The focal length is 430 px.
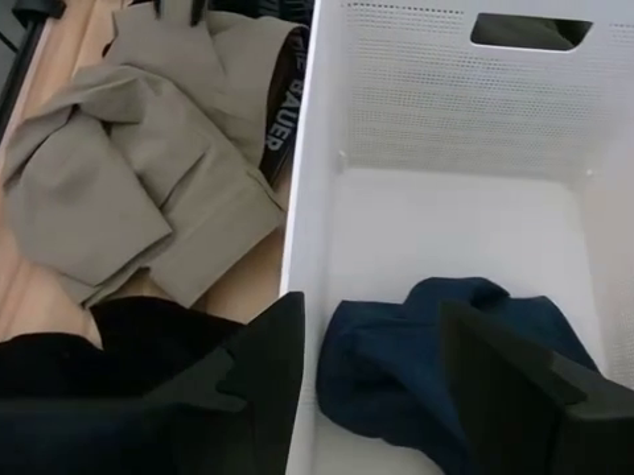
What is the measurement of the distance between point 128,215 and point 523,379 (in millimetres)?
367

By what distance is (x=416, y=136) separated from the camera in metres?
0.392

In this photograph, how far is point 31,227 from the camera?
39.5cm

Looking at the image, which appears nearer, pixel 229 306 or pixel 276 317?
pixel 276 317

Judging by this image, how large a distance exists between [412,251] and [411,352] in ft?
0.453

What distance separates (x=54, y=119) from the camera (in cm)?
40.7

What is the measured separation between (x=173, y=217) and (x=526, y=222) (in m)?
0.338

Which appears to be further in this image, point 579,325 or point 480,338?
point 579,325

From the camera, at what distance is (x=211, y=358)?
7.1 cm

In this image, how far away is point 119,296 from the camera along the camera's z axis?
39.6 cm

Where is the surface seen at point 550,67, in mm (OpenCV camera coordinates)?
(175, -127, 313)

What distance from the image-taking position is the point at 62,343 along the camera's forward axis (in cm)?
36.8

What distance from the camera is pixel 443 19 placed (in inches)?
11.28

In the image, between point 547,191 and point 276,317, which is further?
point 547,191

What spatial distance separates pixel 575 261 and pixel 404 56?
0.856 ft

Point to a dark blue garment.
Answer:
[432,356]

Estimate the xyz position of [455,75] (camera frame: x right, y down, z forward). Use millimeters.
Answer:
(107, -125, 327)

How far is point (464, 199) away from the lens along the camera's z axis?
1.411 ft
